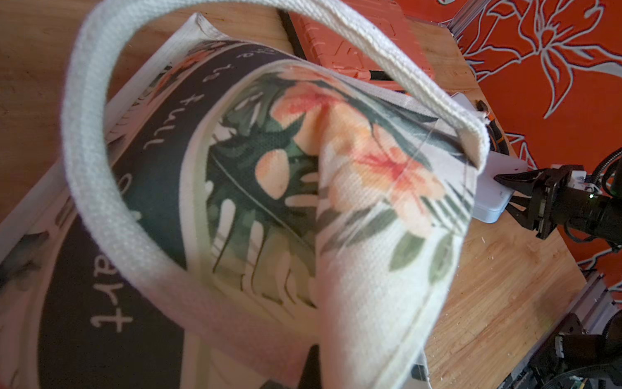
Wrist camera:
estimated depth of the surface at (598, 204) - 37.9 centimetres
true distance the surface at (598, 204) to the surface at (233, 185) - 52.7 centimetres
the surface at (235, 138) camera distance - 12.8 centimetres
